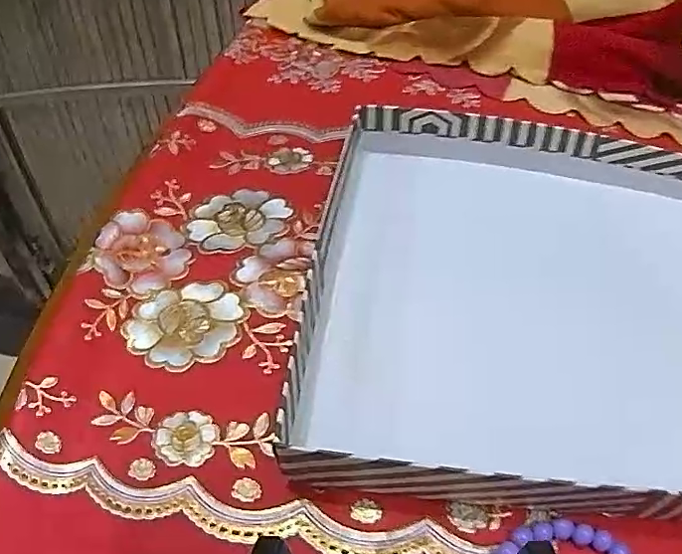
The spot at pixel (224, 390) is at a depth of 28.2 cm.
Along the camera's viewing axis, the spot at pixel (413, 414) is 26.6 cm out.
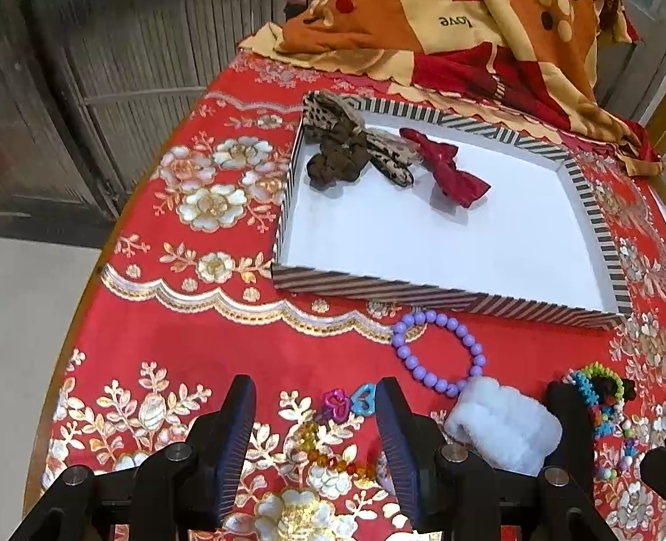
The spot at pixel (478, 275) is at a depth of 28.7 cm.
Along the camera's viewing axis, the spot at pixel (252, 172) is 32.9 cm out.
